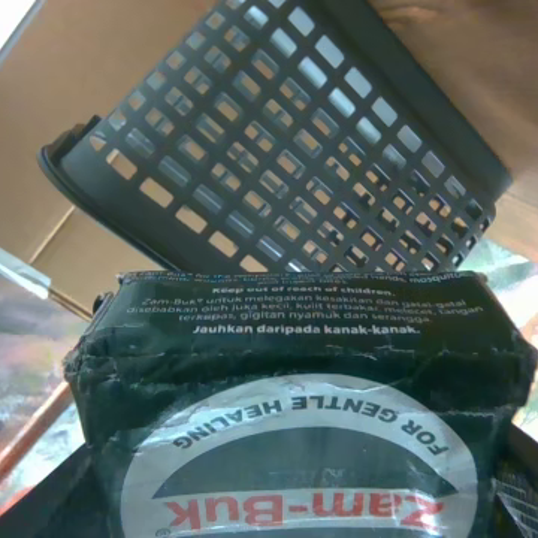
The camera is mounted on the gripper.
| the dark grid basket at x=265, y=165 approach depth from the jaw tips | 33.2 cm. |
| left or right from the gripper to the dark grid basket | Left. |
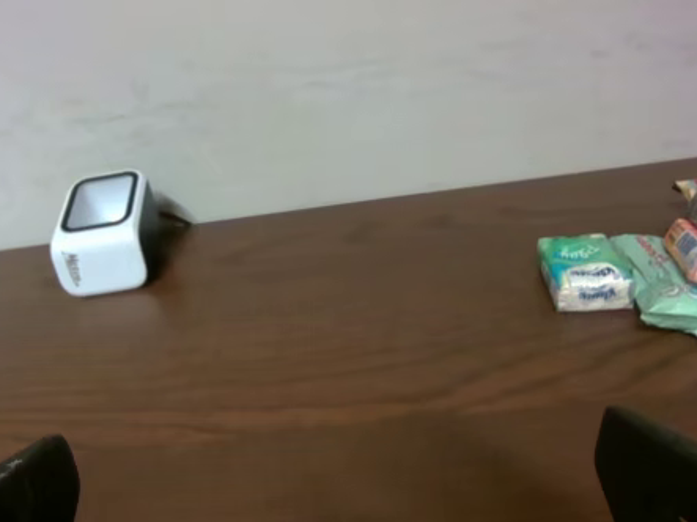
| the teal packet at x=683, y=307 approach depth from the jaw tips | 22.9 cm. |
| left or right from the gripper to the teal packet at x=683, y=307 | Right. |
